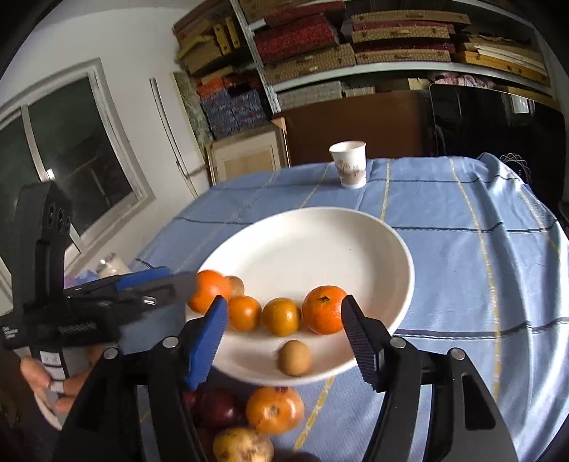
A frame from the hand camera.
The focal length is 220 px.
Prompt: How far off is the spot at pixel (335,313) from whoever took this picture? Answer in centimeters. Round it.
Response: About 17 centimeters from the camera.

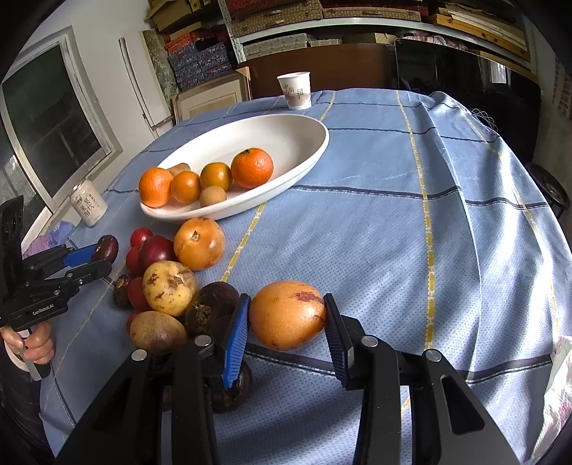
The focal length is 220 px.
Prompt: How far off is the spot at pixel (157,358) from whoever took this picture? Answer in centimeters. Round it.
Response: About 7 centimeters from the camera.

